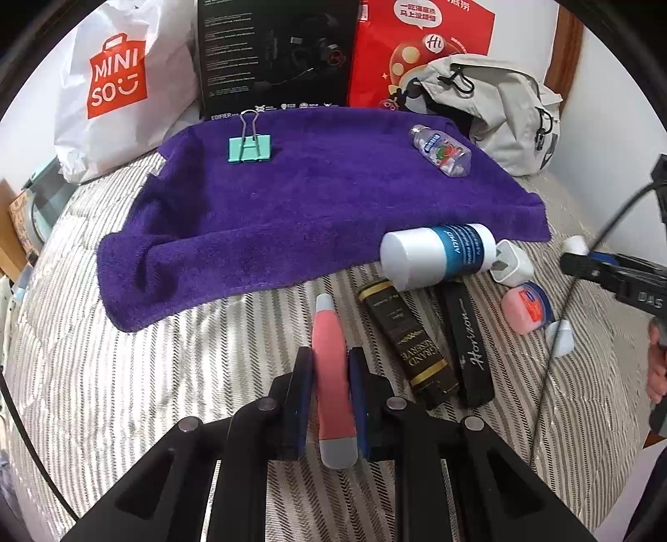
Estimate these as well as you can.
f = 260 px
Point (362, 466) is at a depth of 0.10 m.
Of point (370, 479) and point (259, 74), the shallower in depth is point (370, 479).
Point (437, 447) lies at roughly 0.06 m from the camera.
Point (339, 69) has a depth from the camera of 0.26 m.
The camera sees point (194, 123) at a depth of 0.27 m.
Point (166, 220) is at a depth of 0.14 m.
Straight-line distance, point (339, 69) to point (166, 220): 0.31 m.
